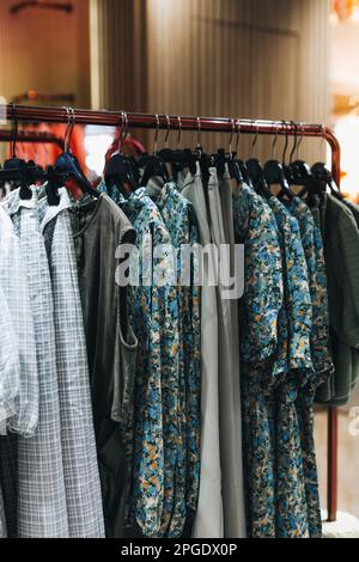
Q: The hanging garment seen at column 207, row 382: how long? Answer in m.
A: 0.98 meters, roughly.
